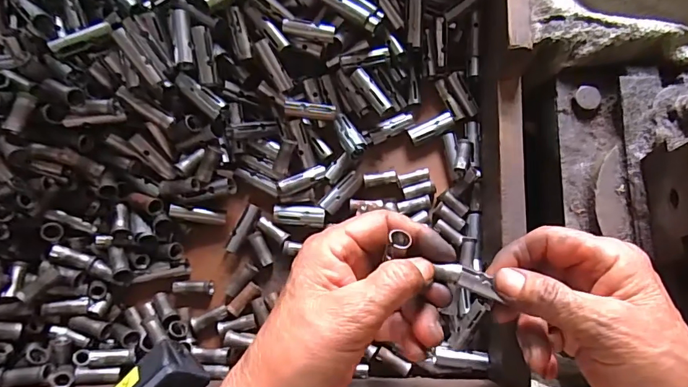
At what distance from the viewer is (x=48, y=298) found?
12.56 inches

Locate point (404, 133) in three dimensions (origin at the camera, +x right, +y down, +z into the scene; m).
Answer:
(0.049, -0.047, 0.352)

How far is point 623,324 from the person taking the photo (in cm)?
19.3

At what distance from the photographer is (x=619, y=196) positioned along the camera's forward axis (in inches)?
11.38

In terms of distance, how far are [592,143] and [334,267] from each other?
0.710 feet

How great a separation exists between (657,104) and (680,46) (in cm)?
5.3

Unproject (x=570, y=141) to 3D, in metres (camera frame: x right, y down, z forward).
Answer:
(0.168, -0.039, 0.316)

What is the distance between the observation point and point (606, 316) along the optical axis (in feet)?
0.642

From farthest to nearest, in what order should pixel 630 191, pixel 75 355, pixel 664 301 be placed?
pixel 75 355 → pixel 630 191 → pixel 664 301

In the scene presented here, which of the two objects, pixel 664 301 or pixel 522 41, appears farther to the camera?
pixel 522 41

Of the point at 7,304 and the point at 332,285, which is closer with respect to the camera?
the point at 332,285

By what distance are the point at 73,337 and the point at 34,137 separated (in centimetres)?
13.1

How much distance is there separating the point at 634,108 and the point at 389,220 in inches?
7.89

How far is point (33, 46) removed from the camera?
1.029ft

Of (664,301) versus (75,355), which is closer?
(664,301)

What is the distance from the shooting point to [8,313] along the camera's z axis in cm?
31.4

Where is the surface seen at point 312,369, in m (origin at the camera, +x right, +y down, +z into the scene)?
(-0.013, 0.079, 0.206)

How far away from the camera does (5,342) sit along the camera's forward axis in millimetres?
308

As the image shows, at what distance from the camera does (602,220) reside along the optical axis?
0.288 meters

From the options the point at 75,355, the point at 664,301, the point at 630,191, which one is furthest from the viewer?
the point at 75,355

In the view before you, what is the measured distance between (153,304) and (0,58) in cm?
18.1

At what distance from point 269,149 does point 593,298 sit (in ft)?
0.794

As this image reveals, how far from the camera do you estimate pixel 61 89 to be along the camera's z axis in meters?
0.302
